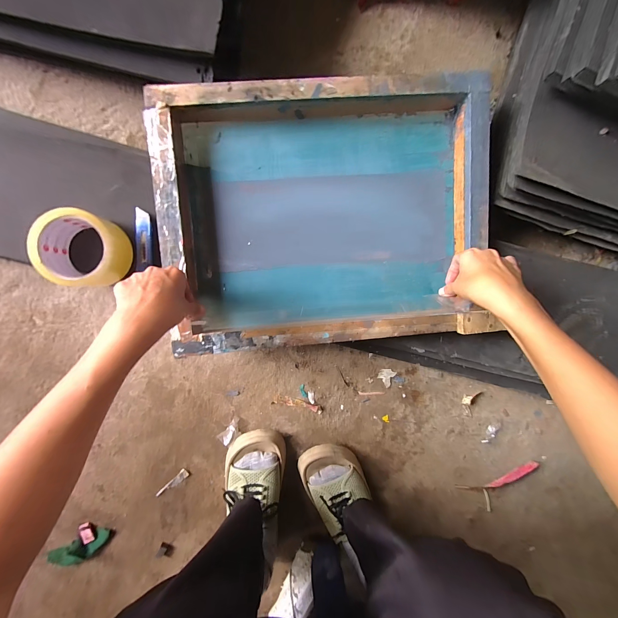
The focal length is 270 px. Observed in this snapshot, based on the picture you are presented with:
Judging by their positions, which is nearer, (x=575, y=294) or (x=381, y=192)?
(x=381, y=192)

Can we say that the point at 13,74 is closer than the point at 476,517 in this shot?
Yes

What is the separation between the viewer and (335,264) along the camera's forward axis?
0.421 metres

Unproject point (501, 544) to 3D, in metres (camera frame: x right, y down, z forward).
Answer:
(0.393, 0.480, 0.543)

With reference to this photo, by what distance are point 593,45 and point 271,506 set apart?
0.743m

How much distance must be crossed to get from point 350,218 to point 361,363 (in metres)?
0.256

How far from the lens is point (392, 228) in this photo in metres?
0.408

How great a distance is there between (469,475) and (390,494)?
0.162 metres

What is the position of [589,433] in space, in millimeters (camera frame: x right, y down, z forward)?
(242, 107, 230)

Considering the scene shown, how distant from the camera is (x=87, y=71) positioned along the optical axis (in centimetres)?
41.1

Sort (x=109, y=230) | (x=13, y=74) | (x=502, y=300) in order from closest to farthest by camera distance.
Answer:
1. (x=502, y=300)
2. (x=109, y=230)
3. (x=13, y=74)

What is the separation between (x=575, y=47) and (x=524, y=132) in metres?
0.089

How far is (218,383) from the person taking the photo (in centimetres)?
48.3

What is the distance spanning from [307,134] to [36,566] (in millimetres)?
857

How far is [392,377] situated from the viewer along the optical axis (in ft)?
1.640

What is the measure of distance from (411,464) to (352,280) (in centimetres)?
38.5

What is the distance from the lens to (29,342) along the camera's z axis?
0.450 meters

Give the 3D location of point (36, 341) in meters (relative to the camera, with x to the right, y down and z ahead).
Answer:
(-0.462, 0.055, 0.451)

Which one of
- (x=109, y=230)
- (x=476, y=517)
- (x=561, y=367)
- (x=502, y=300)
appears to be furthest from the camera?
(x=476, y=517)

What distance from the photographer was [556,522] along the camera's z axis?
23.44 inches

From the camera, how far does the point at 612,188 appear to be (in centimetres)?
35.7

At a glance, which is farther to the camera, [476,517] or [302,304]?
[476,517]

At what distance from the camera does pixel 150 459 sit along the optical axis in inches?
19.16
